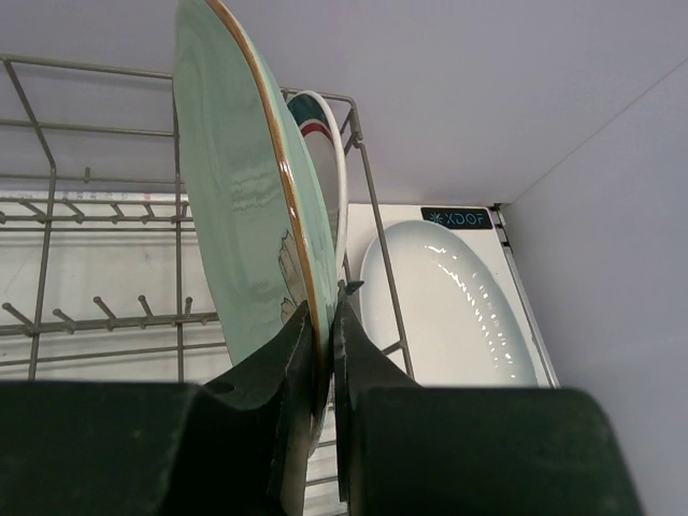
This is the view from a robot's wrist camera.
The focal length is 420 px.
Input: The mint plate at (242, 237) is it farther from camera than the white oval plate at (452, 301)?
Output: Nope
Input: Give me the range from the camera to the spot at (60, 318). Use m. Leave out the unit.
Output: 0.36
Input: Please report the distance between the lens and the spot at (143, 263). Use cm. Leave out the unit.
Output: 40
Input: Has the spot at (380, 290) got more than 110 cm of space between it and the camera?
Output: Nope
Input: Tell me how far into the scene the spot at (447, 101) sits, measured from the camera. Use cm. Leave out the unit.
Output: 41
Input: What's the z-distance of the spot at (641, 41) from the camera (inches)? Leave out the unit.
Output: 15
